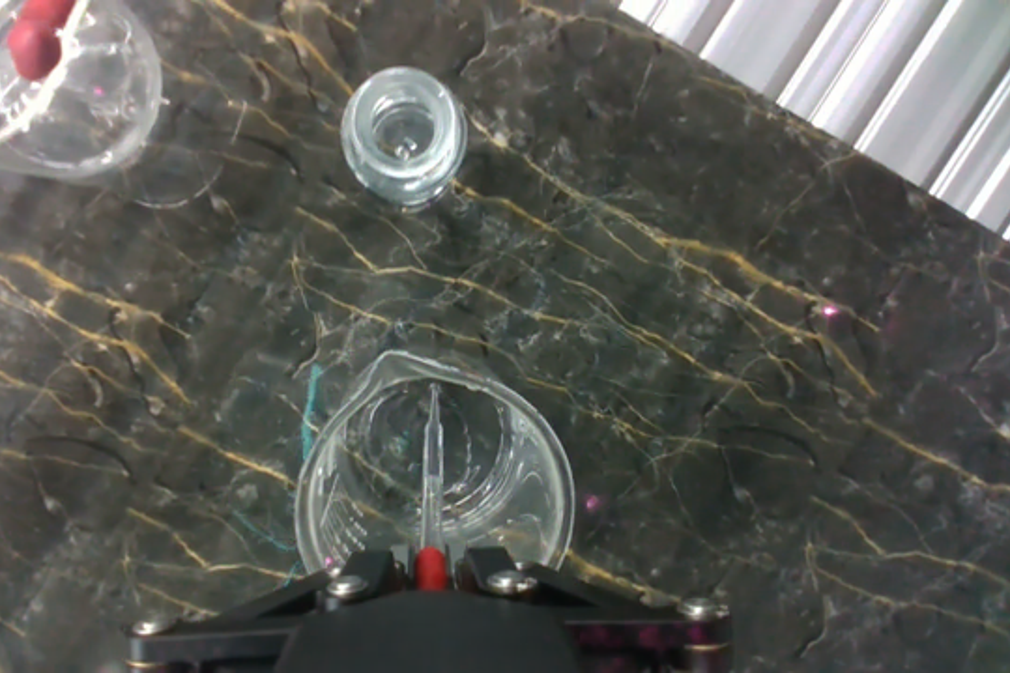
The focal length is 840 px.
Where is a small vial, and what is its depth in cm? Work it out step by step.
Location: (406, 165)
Edge pixels: (375, 191), (432, 78)
Size in the image = sqrt((432 - 375)^2 + (191 - 78)^2) = 127 px
True size ≈ 4.4 cm
Depth = focal length * true size / size in the image = 840 * 4.4 / 127 = 29.1 cm
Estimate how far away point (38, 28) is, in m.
0.226
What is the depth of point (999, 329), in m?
0.372
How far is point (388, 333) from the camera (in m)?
0.362
